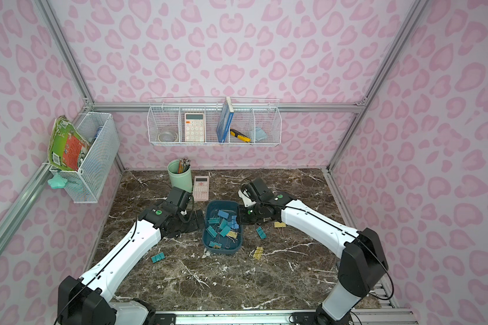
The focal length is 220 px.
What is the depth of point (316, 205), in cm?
107.1
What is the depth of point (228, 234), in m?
0.96
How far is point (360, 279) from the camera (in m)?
0.45
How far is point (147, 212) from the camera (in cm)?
55.7
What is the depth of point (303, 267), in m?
0.88
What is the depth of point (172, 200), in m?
0.62
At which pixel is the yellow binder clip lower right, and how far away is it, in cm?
(259, 250), 91.4 cm
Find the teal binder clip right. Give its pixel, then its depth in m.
(262, 234), 0.959 m
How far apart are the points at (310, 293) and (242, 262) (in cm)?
27.1
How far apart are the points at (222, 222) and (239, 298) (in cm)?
31.5
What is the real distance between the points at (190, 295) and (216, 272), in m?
0.13
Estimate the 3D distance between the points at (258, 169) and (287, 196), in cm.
62.4
